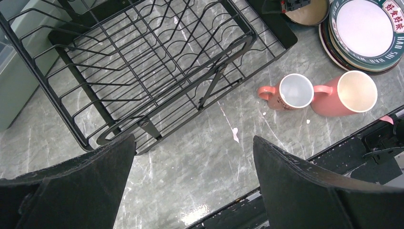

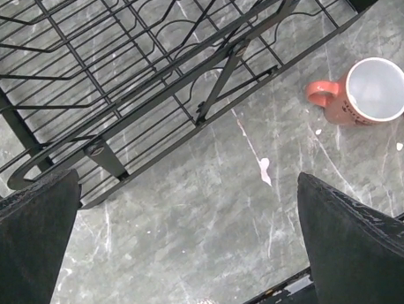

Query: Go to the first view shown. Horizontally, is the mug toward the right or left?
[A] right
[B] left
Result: A
